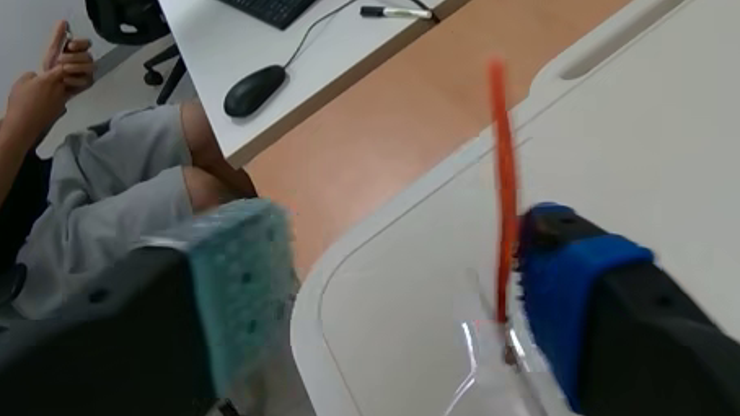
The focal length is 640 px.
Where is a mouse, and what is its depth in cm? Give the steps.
Position in the image: (255, 88)
Opposite edges: (226, 112), (283, 69)
Span in the image = √((283 - 226)² + (112 - 69)²) = 71 px
Real span ≈ 10.3 cm
Depth = focal length × real span / span in the image = 640 × 10.3 / 71 = 92.8 cm
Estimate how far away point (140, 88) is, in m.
2.72
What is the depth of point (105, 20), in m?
2.24
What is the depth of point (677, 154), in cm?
33.6
